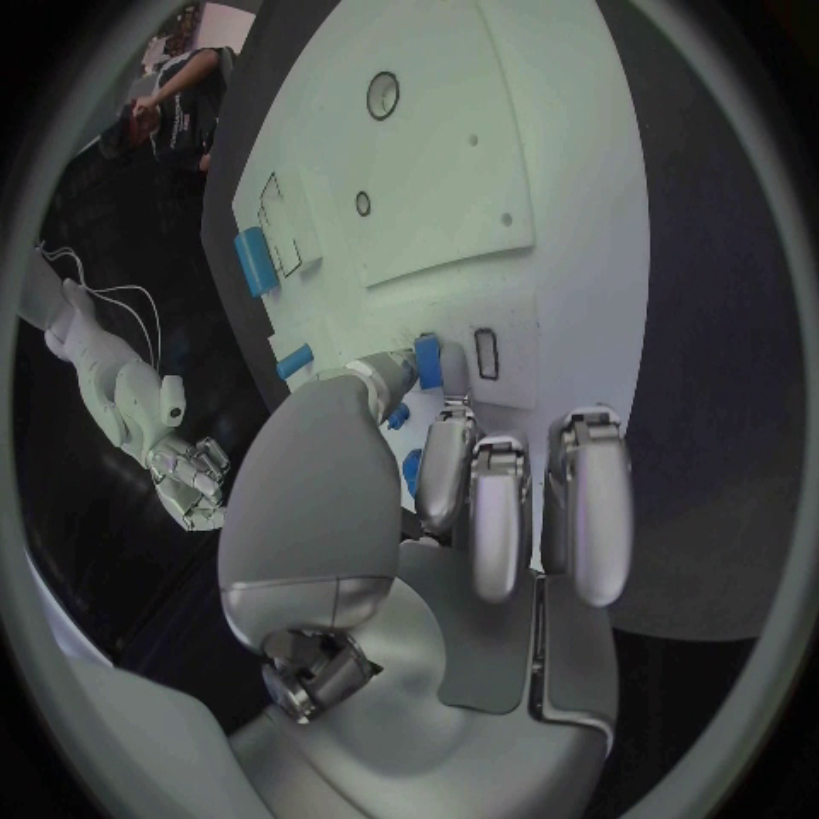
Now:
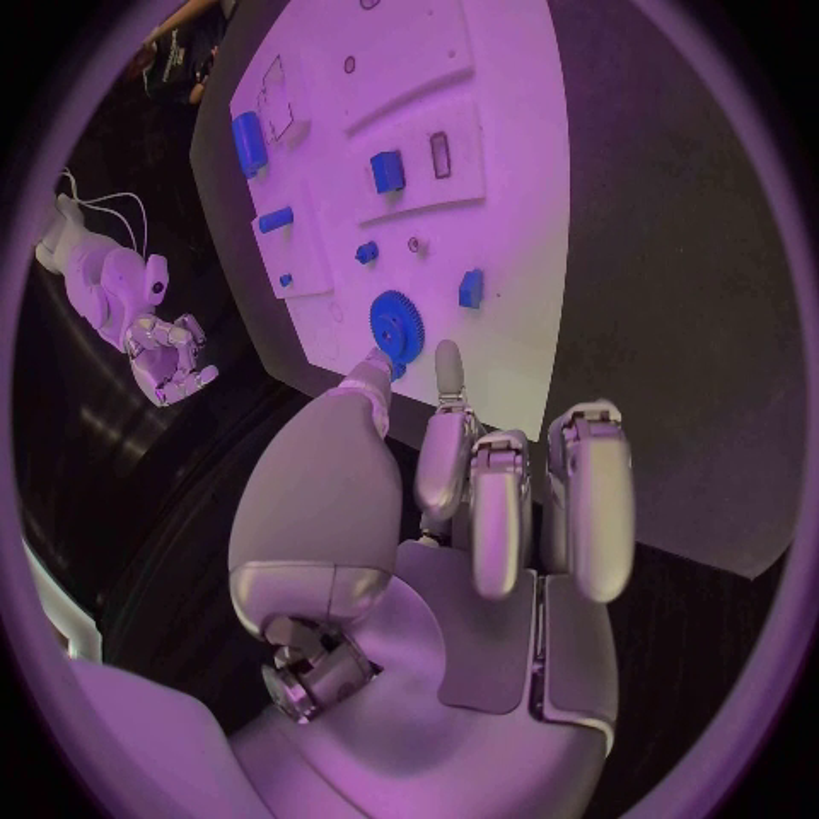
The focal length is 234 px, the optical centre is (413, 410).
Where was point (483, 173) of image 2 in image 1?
[536, 377]
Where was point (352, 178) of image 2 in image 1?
[377, 340]
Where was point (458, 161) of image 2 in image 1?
[507, 363]
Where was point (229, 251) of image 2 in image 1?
[248, 346]
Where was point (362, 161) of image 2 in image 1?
[388, 328]
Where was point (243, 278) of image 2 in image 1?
[264, 375]
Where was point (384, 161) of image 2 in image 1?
[420, 360]
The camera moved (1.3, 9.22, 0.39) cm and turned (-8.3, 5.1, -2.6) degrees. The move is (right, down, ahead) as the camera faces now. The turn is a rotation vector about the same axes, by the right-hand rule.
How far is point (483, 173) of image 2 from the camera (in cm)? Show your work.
In image 1: (536, 377)
Lens distortion: too large to triangulate
Depth: about 11.5 cm
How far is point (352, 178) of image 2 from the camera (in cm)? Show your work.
In image 1: (377, 340)
Lens distortion: too large to triangulate
Depth: about 16.0 cm
